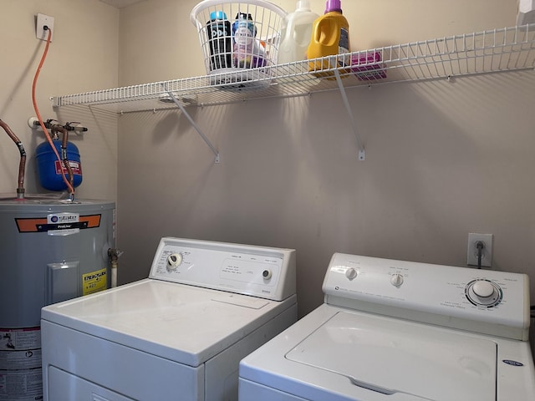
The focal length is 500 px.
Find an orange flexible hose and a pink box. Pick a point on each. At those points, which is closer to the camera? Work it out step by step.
Orange flexible hose: at (40, 119), depth ≈ 209.9 cm
Pink box: at (368, 66), depth ≈ 168.0 cm
Comparison: 168.0 < 209.9
Closer to the camera: pink box
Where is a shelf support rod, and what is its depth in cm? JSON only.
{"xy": [350, 115], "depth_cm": 178.7}
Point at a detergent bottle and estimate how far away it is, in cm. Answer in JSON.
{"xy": [219, 41], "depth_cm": 175.6}
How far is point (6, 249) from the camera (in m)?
1.747
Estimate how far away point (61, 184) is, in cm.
213.0
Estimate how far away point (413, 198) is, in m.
1.795
